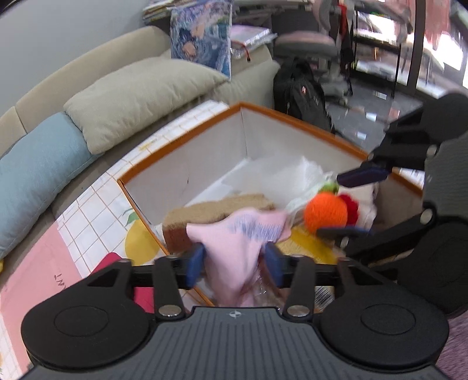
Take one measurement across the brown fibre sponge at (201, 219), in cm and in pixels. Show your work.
True size ~ 11.0 cm
Edges: (163, 237), (257, 193)
Apparent size = sqrt((257 - 163)**2 + (237 - 193)**2) = 104 px
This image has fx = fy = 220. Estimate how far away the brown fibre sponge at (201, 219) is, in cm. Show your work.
Depth = focal length * true size / apparent size = 220 * 11.0 / 104 = 23.3 cm
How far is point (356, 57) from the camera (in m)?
1.50
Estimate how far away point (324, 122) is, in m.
0.84
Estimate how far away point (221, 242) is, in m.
0.14
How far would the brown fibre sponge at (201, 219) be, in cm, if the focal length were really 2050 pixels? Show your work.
Depth = focal length * true size / apparent size = 2050 * 11.0 / 104 = 216.8 cm
